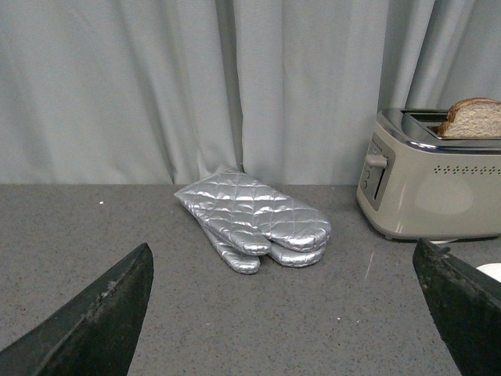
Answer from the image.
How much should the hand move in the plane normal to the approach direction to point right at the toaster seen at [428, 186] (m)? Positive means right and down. [+0.257, +0.157]
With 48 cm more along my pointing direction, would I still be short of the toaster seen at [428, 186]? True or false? False
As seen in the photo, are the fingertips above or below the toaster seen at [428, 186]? Below
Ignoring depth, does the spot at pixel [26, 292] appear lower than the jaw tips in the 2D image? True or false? True
